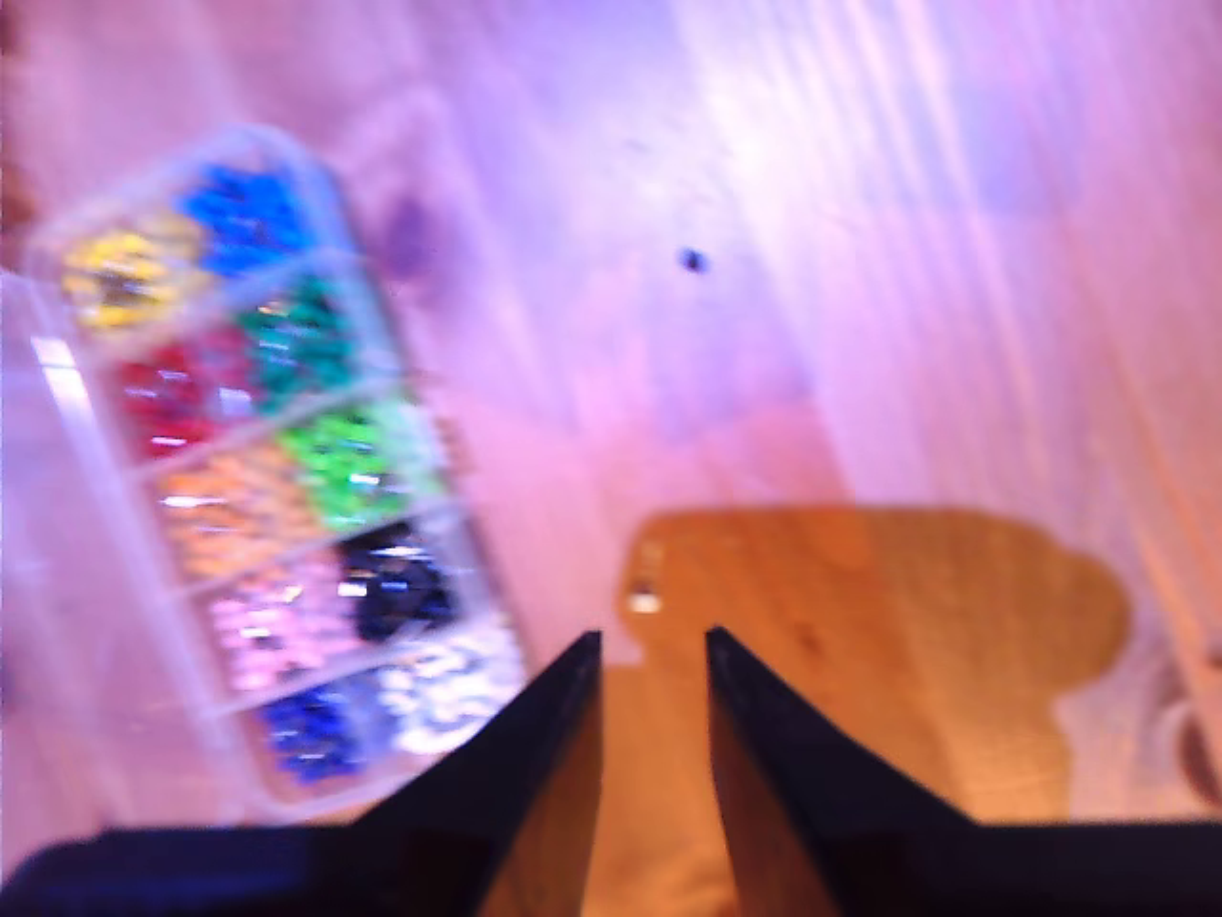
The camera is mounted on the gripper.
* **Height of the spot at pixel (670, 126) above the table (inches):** 0.0
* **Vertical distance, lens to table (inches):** 6.5
